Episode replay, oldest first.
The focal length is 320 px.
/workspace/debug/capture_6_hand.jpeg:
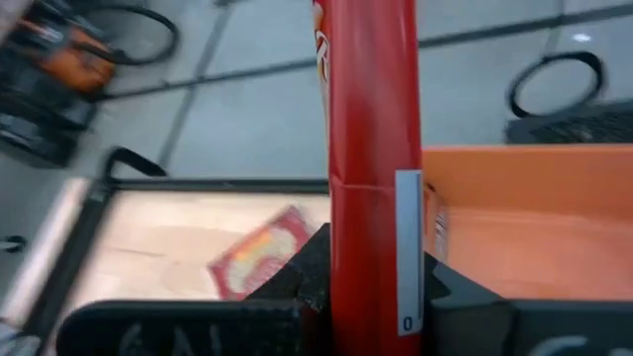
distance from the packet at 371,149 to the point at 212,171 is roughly 183.5 centimeters
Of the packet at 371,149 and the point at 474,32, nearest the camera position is the packet at 371,149.
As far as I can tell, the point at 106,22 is 315.1 centimeters from the camera.
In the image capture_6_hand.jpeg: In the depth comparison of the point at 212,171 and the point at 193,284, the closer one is the point at 193,284.
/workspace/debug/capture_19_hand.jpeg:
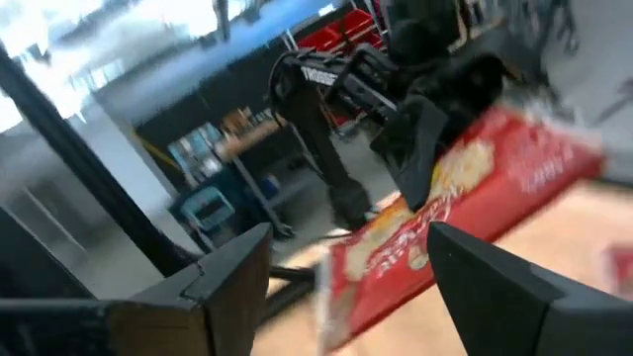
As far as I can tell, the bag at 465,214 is 15.3 centimeters from the camera.
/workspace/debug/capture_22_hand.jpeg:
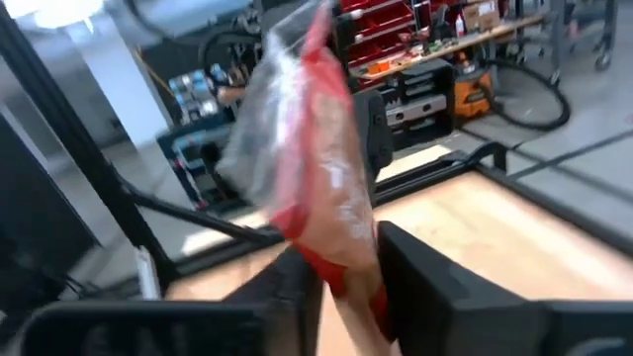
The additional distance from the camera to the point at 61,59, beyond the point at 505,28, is 112.2 centimeters.
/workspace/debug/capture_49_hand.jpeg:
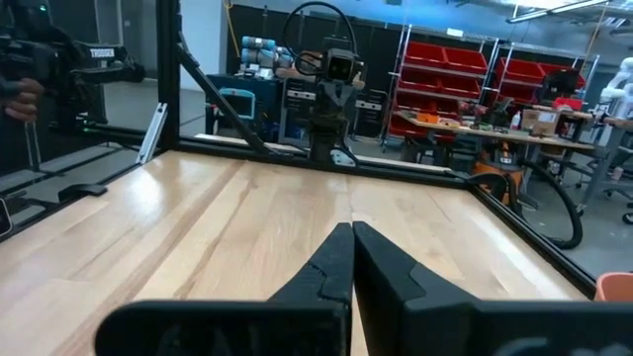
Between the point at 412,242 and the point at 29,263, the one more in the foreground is the point at 29,263.
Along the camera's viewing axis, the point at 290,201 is 57.0 centimeters out.
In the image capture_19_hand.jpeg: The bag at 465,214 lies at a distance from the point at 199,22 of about 436.6 centimeters.
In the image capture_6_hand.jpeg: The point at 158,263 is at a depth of 52.4 centimeters.
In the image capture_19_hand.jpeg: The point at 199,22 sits 379.5 centimeters from the camera.
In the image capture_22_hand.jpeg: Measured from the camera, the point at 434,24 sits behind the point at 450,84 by 315.3 centimeters.
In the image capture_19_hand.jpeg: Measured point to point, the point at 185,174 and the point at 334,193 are 231.6 centimeters apart.
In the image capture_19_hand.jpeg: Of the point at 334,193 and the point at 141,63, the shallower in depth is the point at 334,193.
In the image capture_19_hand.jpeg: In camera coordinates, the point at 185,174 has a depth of 267.0 centimeters.
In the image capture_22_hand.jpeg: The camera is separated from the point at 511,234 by 51.8 centimeters.
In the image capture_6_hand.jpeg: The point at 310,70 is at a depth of 184.3 centimeters.
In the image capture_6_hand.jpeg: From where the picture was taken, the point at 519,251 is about 33.2 centimeters away.
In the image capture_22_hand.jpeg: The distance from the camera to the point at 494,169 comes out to 67.6 centimeters.
